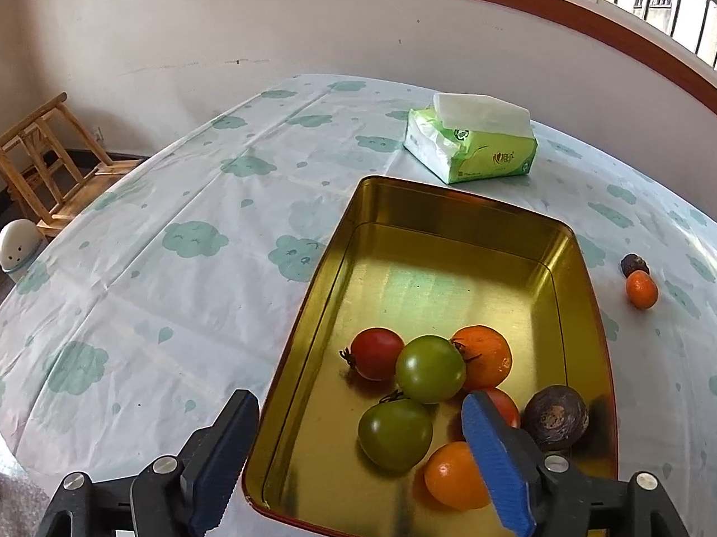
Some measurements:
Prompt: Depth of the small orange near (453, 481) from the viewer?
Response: Approx. 14.1 cm

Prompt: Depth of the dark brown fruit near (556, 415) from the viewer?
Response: Approx. 16.4 cm

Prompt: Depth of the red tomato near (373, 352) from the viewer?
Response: Approx. 18.5 cm

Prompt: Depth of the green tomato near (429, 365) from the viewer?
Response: Approx. 16.3 cm

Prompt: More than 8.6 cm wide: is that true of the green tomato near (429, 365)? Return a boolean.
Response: False

